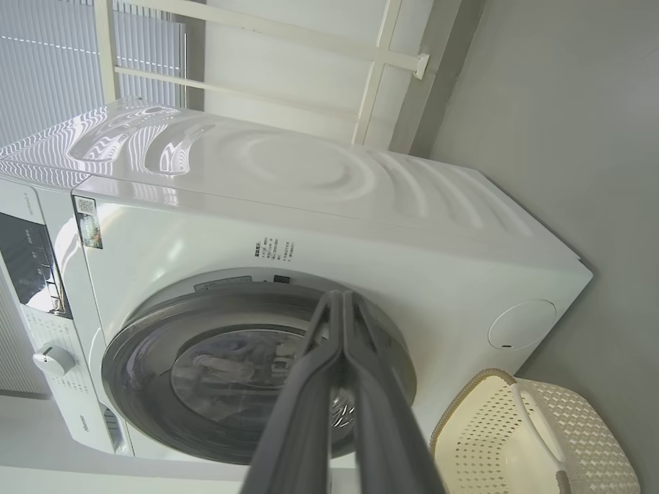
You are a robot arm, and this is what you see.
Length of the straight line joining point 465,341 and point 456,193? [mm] 252
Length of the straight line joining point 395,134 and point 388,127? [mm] 37
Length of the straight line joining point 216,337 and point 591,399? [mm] 525
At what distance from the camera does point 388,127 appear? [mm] 1165
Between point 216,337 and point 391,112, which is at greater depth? point 391,112
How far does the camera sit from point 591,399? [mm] 453
